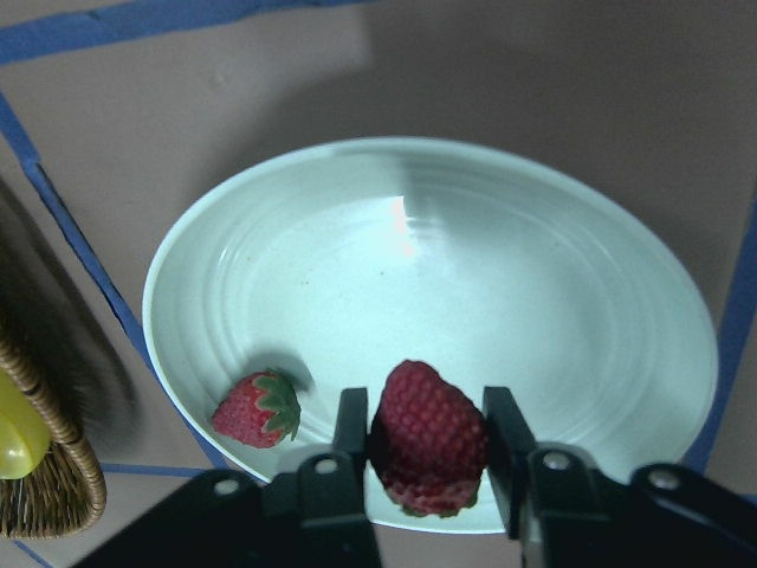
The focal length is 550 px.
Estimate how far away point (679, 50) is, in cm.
13.7
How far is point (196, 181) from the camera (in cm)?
18.5
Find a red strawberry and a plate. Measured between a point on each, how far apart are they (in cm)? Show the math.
Red strawberry: pixel (429, 440), depth ≈ 12.6 cm
Plate: pixel (345, 259), depth ≈ 18.6 cm
Offset across the image ≈ 5.0 cm
Depth offset = 18.6 - 12.6 = 6.0 cm
Distance = √(offset across the image² + depth offset²) = √(5.0² + 6.0²) = 7.8 cm
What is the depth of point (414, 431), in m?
0.127
